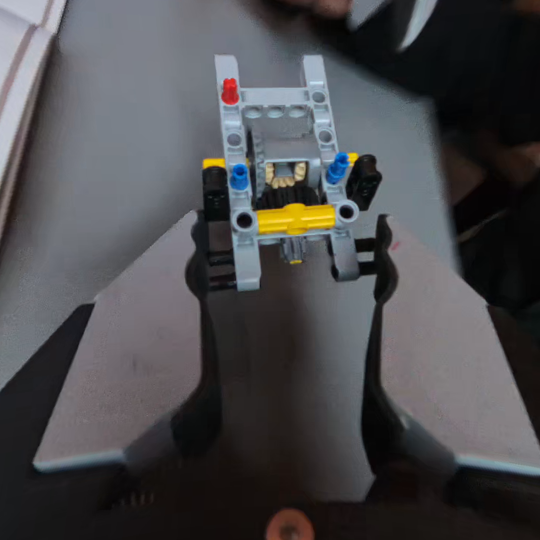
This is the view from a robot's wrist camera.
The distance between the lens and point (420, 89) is 36.0 centimeters.
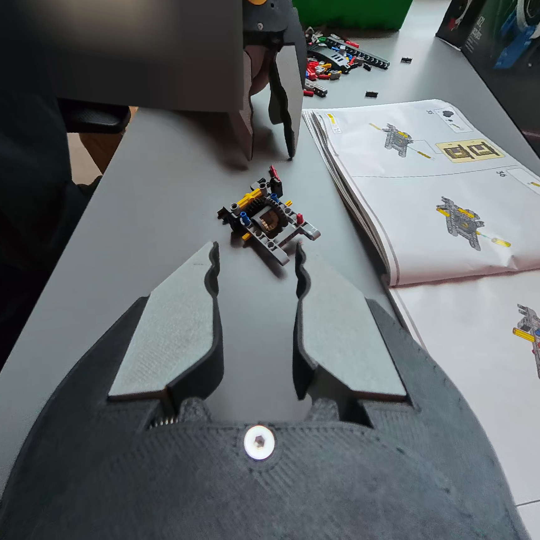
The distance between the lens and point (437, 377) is 6.9 centimeters.
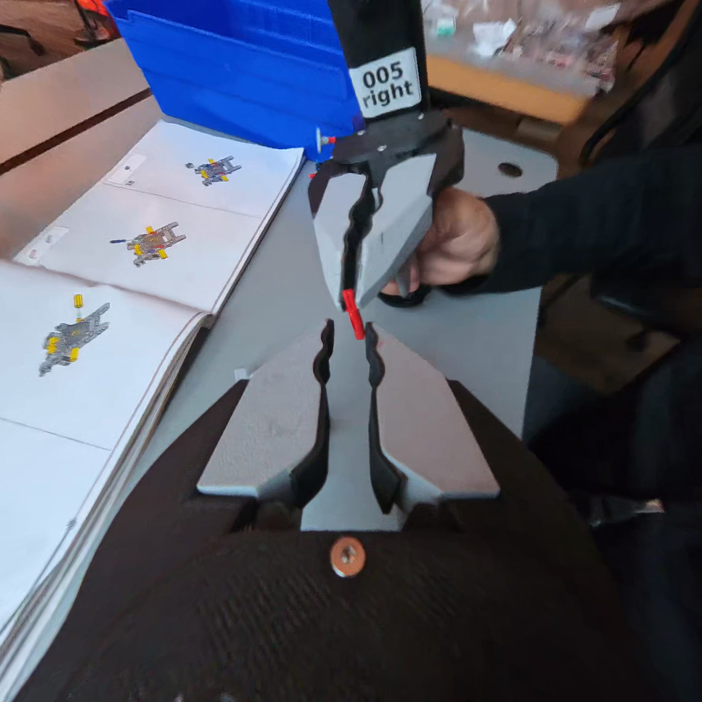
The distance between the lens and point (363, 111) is 19.9 centimeters.
